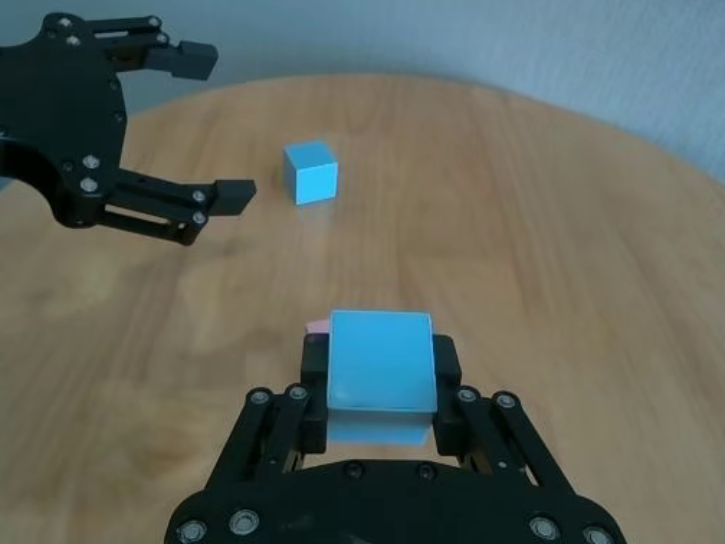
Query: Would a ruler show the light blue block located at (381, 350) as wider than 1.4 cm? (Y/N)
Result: Y
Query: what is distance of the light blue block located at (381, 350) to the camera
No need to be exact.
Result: 15 cm or so.
